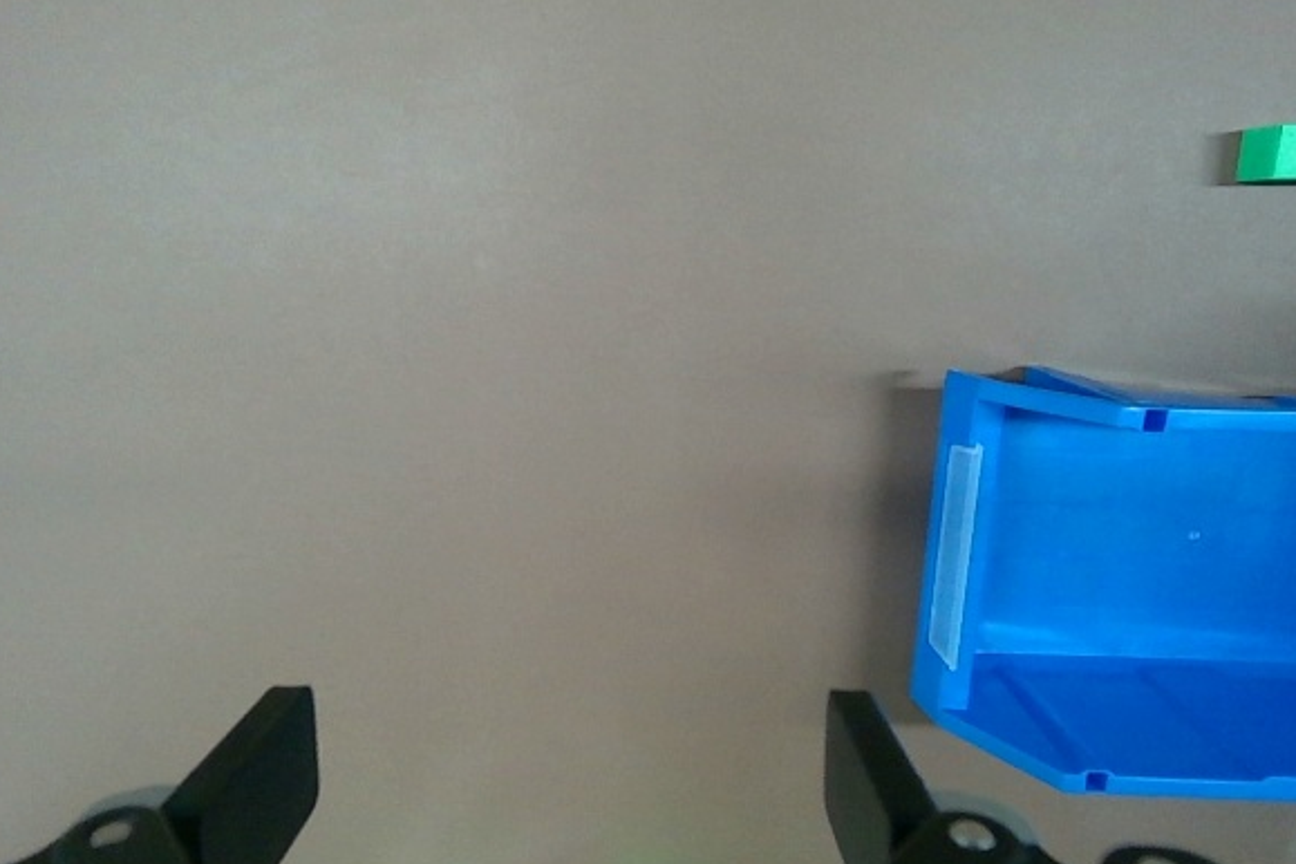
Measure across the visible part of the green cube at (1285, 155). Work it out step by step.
True span: about 3.5 cm
Opposite edges: (1285, 124), (1285, 180)
Apparent span = 180 - 124 = 56 px
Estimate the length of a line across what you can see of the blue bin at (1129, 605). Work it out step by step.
True span: about 24.4 cm
Opposite edges: (1121, 791), (1139, 393)
Apparent span = sqrt((1139 - 1121)^2 + (791 - 393)^2) = 398 px
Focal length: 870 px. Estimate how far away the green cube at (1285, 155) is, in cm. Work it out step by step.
Distance = focal length * true span / apparent span = 870 * 3.5 / 56 = 54.4 cm
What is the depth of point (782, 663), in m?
0.665
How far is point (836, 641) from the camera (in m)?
0.660
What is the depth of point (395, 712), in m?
0.682
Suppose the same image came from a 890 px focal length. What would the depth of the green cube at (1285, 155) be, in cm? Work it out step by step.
Distance = focal length * true span / apparent span = 890 * 3.5 / 56 = 55.6 cm
